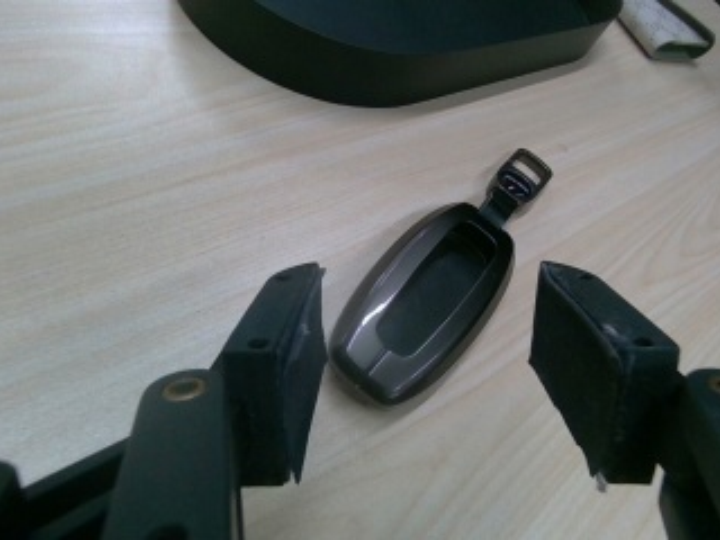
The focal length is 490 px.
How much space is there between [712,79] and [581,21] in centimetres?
13.2

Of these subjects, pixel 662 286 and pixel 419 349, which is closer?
pixel 419 349

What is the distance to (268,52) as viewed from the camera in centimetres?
19.5

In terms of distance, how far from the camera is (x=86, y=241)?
0.148 m

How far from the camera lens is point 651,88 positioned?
1.071 feet

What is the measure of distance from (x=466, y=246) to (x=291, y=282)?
0.100 meters

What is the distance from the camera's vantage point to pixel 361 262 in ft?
0.581

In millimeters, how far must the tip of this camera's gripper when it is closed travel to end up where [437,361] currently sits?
45

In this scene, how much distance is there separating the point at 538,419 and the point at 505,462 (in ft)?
0.072

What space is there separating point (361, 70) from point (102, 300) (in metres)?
0.129

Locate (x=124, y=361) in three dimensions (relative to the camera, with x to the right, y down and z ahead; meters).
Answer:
(-0.064, 0.025, 0.136)

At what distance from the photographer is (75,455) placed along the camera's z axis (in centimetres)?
12.2

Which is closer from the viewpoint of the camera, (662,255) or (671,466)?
(671,466)

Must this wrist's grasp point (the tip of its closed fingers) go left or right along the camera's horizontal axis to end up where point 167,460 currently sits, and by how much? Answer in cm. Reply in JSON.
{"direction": "left", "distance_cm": 3.7}

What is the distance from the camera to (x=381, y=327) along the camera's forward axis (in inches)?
5.96

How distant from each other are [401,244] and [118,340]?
9.2 cm

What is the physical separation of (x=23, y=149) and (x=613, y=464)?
0.588 feet

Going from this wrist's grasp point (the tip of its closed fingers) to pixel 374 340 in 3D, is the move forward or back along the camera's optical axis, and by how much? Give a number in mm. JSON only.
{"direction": "forward", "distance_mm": 35}

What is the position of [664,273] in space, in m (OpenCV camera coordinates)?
(0.150, 0.002, 0.232)

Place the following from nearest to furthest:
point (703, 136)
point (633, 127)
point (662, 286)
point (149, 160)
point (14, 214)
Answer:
point (14, 214) < point (149, 160) < point (662, 286) < point (633, 127) < point (703, 136)

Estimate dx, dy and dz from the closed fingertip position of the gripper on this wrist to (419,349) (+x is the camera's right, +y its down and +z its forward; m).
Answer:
(0.004, 0.017, 0.039)

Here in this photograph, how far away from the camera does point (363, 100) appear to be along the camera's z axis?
214 millimetres

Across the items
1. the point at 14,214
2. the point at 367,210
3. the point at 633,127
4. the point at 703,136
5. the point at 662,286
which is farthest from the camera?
the point at 703,136

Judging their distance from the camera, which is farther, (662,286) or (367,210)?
(662,286)

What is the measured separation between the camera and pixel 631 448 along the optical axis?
0.072 metres

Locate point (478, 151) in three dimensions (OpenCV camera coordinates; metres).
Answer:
(0.056, -0.056, 0.230)

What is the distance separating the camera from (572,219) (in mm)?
228
